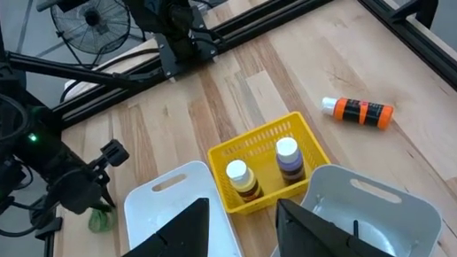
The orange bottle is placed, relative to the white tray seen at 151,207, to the right in this shot.
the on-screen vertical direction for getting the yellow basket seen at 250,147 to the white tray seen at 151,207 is down
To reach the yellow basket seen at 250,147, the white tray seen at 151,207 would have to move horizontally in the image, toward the right.
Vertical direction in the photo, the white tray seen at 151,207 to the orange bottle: up.
